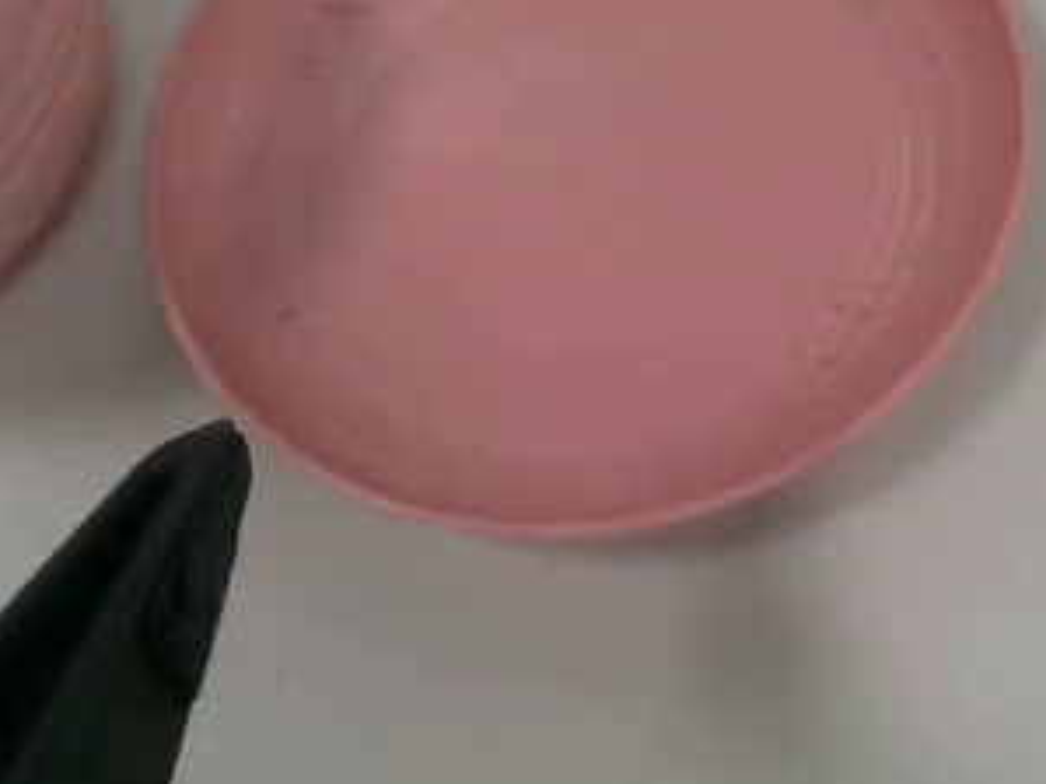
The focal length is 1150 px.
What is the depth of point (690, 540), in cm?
19.9
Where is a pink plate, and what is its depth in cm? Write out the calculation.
Position in the image: (585, 166)
Endpoints: (152, 197), (1016, 197)
Size in pixels = 1016 - 152 = 864 px
Physical size ≈ 16.0 cm
Depth = focal length × physical size / size in pixels = 1150 × 16.0 / 864 = 21.3 cm
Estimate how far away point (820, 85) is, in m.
0.221
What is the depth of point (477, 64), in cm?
23.5
